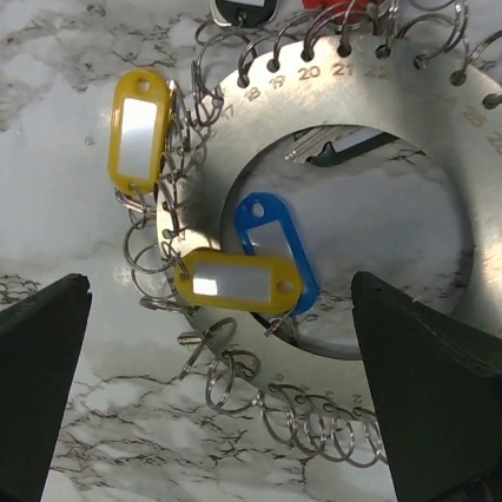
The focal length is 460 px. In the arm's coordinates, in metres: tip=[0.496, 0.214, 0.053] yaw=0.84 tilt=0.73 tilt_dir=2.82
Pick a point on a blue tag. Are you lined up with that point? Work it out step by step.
Blue tag: pixel (263, 222)
Going straight down, the gripper lands at: (245, 258)
Offset right in the image ≈ 0.006 m
Offset up in the image ≈ 0.015 m
Image right, in the arm's axes = (cos(yaw), sin(yaw)) = (cos(0.84), sin(0.84)) = (0.667, 0.745)
Image up, in the arm's axes = (-sin(yaw), cos(yaw)) = (-0.745, 0.667)
Move = offset right × image right + offset up × image up = 0.006 × (0.667, 0.745) + 0.015 × (-0.745, 0.667) = (-0.007, 0.014) m
Target = tip + move = (0.496, 0.214) + (-0.007, 0.014) = (0.489, 0.228) m
Length of the move = √((-0.007)² + 0.014²) = 0.016 m
Lined up (within 0.02 m)? 0.016 < 0.02, so yes
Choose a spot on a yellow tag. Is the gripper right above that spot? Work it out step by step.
Yellow tag: pixel (261, 284)
Going straight down, the gripper lands at: (245, 258)
Offset right in the image ≈ 0.007 m
Offset up in the image ≈ -0.009 m
Image right, in the arm's axes = (cos(yaw), sin(yaw)) = (cos(0.84), sin(0.84)) = (0.667, 0.745)
Image up, in the arm's axes = (-sin(yaw), cos(yaw)) = (-0.745, 0.667)
Move = offset right × image right + offset up × image up = 0.007 × (0.667, 0.745) + (-0.009) × (-0.745, 0.667) = (0.011, -0.001) m
Target = tip + move = (0.496, 0.214) + (0.011, -0.001) = (0.507, 0.213) m
Length of the move = √(0.011² + (-0.001)²) = 0.011 m
Lined up (within 0.02 m)? 0.011 < 0.02, so yes
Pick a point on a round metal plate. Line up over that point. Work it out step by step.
Round metal plate: pixel (389, 96)
Going straight down, the gripper lands at: (245, 258)
Offset right in the image ≈ 0.049 m
Offset up in the image ≈ 0.058 m
Image right, in the arm's axes = (cos(yaw), sin(yaw)) = (cos(0.84), sin(0.84)) = (0.667, 0.745)
Image up, in the arm's axes = (-sin(yaw), cos(yaw)) = (-0.745, 0.667)
Move = offset right × image right + offset up × image up = 0.049 × (0.667, 0.745) + 0.058 × (-0.745, 0.667) = (-0.011, 0.075) m
Target = tip + move = (0.496, 0.214) + (-0.011, 0.075) = (0.485, 0.289) m
Length of the move = √((-0.011)² + 0.075²) = 0.076 m
Lined up before moving (within 0.02 m)? 0.076 ≥ 0.02, so no
